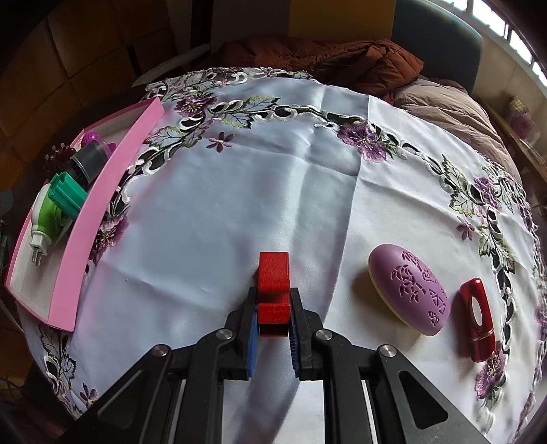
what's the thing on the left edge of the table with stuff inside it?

it's an open box or tray with pink sides and a pale inside.

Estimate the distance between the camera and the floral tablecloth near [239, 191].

about 16.3 cm

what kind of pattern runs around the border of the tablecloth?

purple flowers and leafy scrolls

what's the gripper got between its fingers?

a small red block

